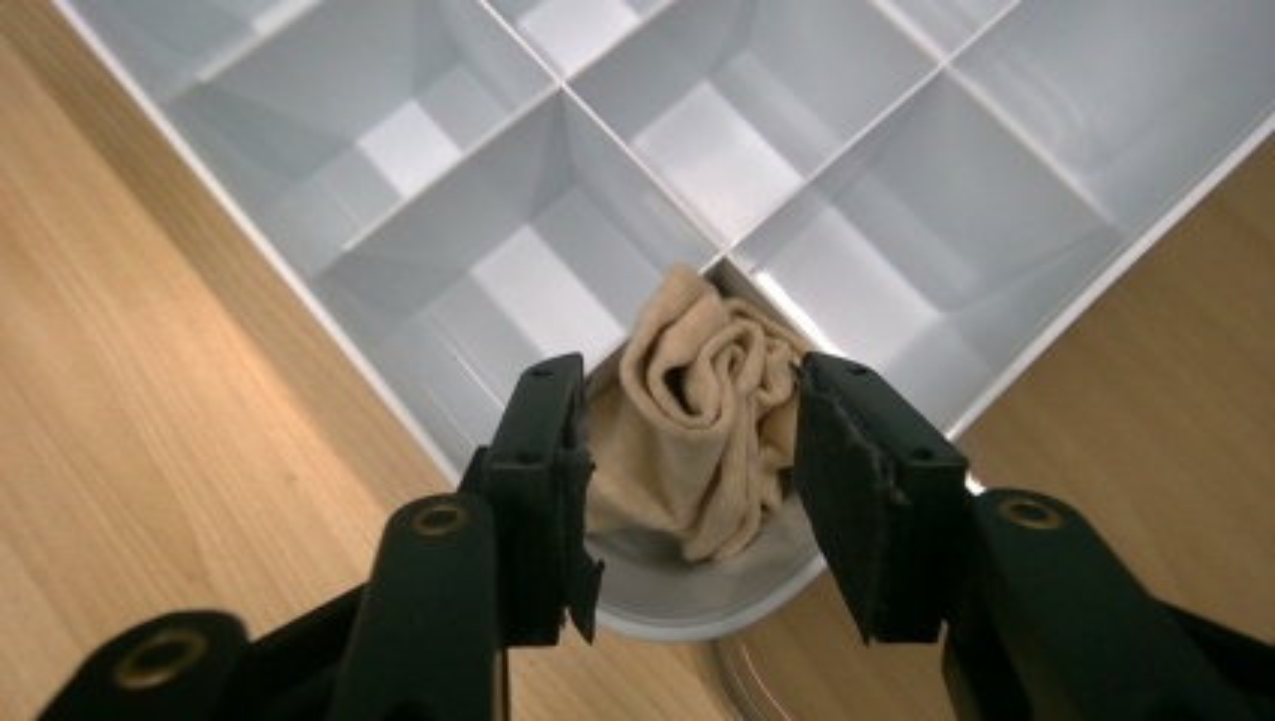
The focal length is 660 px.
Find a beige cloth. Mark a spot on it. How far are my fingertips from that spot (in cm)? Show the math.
Where the fingertips would meet: pixel (688, 398), depth: about 11.2 cm
Beige cloth: pixel (693, 425), depth: about 13.6 cm
Forward = object depth - fingertip depth = 13.6 - 11.2 = 2.4 cm
Right of the fingertips: about 0.3 cm
Down from the fingertips: about 0.7 cm
Straight-line distance = sqrt(forward^2 + right^2 + down^2) = sqrt(2.4^2 + 0.3^2 + 0.7^2) = 2.5 cm
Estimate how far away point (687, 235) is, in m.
0.17
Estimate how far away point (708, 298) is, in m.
0.15
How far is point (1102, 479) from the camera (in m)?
0.21
